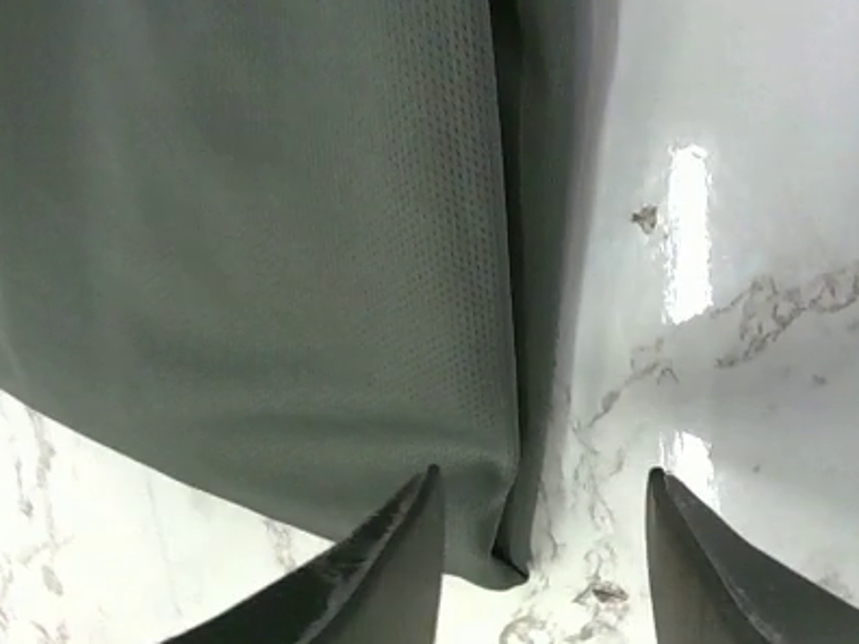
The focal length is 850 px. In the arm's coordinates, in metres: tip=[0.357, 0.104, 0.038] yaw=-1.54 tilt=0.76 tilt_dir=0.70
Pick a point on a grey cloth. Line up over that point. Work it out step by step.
Grey cloth: pixel (183, 144)
Where the gripper would land: (610, 448)
Error right in the image ≈ -0.103 m
Error up in the image ≈ 0.059 m
Image right, in the arm's axes = (cos(yaw), sin(yaw)) = (cos(-1.54), sin(-1.54)) = (0.031, -1.000)
Image up, in the arm's axes = (-sin(yaw), cos(yaw)) = (1.000, 0.031)
Move = error right * image right + error up * image up = -0.103 * (0.031, -1.000) + 0.059 * (1.000, 0.031) = (0.056, 0.105) m
New position = tip + move = (0.357, 0.104) + (0.056, 0.105) = (0.413, 0.209) m
Distance to move = sqrt(0.056^2 + 0.105^2) = 0.119 m
Lined up to begin with (within 0.02 m)? 0.119 >= 0.02, so no
